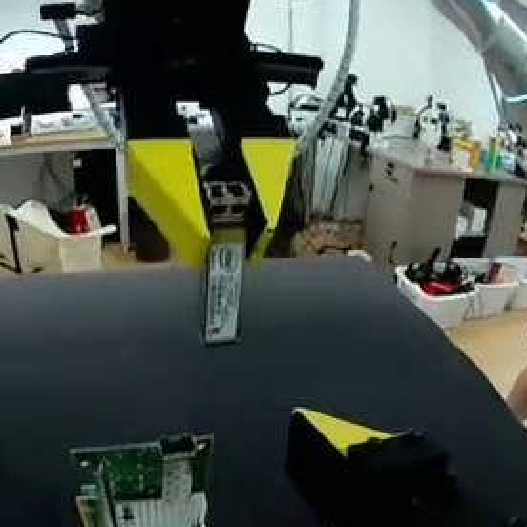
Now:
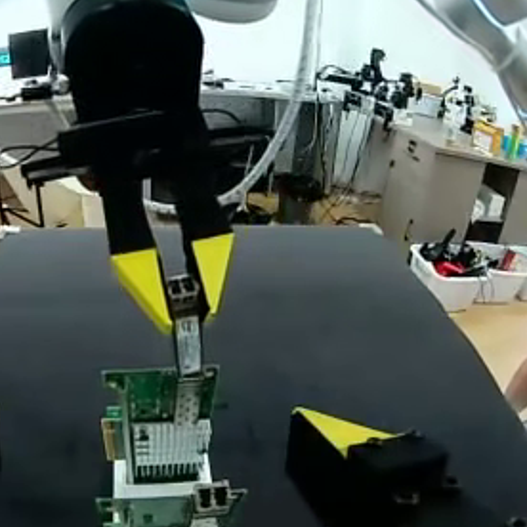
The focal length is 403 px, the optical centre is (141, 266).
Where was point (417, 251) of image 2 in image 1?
[402, 273]
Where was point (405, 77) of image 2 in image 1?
[379, 100]
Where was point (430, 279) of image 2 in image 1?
[418, 299]
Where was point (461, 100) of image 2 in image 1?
[435, 118]
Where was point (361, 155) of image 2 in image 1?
[339, 182]
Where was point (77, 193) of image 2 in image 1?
[53, 237]
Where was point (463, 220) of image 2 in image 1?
[446, 238]
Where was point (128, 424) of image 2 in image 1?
[107, 497]
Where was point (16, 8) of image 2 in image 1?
out of view
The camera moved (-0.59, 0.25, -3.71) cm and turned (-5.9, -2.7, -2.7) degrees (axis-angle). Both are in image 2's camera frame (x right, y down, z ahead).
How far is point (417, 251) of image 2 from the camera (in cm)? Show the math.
Same point in image 1: (402, 273)
Lens distortion: too large to triangulate
Depth ~ 164.3 cm
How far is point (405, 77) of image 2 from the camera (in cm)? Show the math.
Same point in image 1: (379, 100)
Lens distortion: too large to triangulate
Depth ~ 163.4 cm
